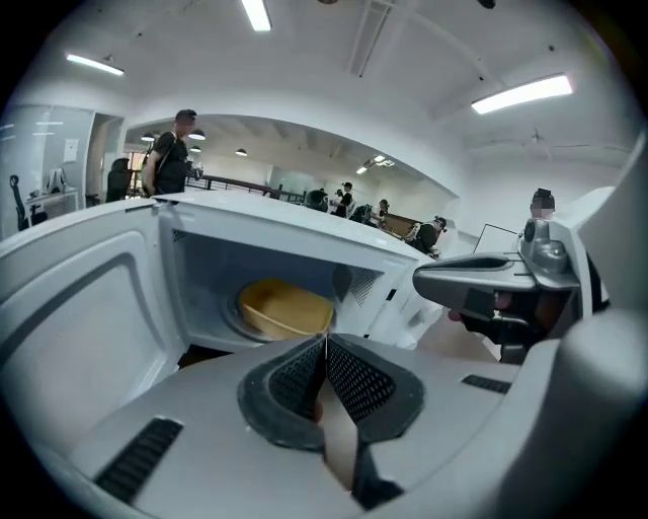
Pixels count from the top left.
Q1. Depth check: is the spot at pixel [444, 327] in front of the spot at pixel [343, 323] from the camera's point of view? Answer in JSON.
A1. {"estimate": false}

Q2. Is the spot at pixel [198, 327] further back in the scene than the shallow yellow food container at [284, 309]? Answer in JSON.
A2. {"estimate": false}

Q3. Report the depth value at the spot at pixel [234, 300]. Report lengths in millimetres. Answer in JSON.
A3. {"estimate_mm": 299}

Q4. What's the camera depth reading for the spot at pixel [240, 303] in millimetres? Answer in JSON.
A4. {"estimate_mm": 240}

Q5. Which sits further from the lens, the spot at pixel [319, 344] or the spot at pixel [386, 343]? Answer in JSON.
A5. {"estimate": "spot at pixel [386, 343]"}

